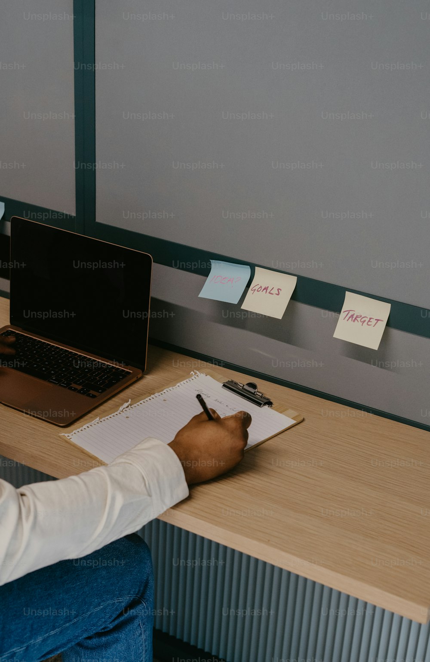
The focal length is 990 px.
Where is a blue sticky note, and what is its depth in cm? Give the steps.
Position in the image: (226, 281)
Opposite edges: (199, 296), (250, 266)
Size in pixels = sqrt((250 - 199)**2 + (296 - 266)**2) = 59 px
Real size ~ 9.1 cm
Distance from the camera = focal length * real size / size in pixels = 990 * 9.1 / 59 = 152.7 cm
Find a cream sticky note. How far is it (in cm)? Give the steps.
Position in the image: (269, 292)
Opposite edges: (245, 309), (289, 275)
Size in pixels = sqrt((289 - 245)**2 + (309 - 275)**2) = 56 px
Real size ~ 8.5 cm
Distance from the camera = focal length * real size / size in pixels = 990 * 8.5 / 56 = 150.3 cm
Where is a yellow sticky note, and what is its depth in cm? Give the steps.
Position in the image: (362, 320)
Opposite edges: (353, 341), (371, 298)
Size in pixels = sqrt((371 - 353)**2 + (341 - 298)**2) = 47 px
Real size ~ 6.8 cm
Distance from the camera = focal length * real size / size in pixels = 990 * 6.8 / 47 = 143.2 cm
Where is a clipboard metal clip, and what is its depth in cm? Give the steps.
Position in the image: (248, 392)
Opposite edges: (225, 381), (272, 404)
Size in pixels = sqrt((272 - 225)**2 + (404 - 381)**2) = 52 px
Real size ~ 8.0 cm
Distance from the camera = focal length * real size / size in pixels = 990 * 8.0 / 52 = 152.3 cm
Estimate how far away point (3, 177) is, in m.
1.73
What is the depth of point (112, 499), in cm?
121.3
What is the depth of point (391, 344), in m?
1.46
